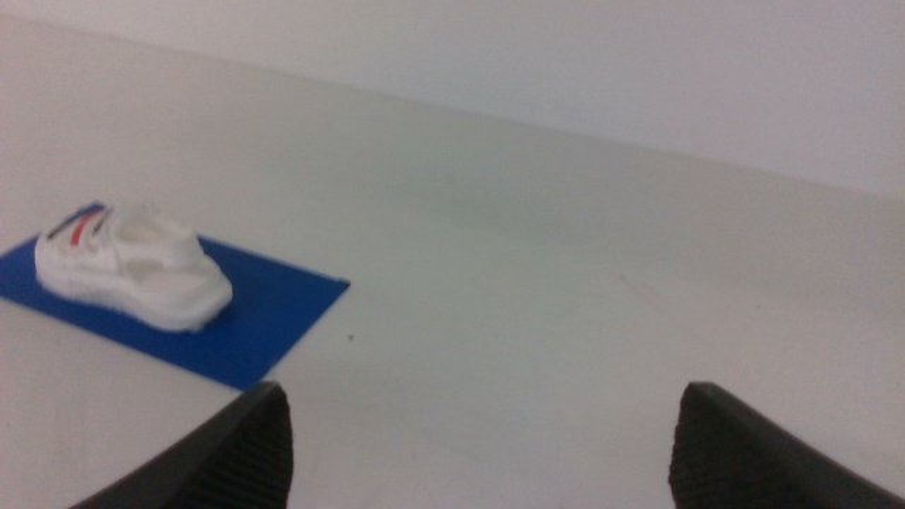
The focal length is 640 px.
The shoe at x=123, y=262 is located twenty-nine centimetres from the end effector's fingertips.
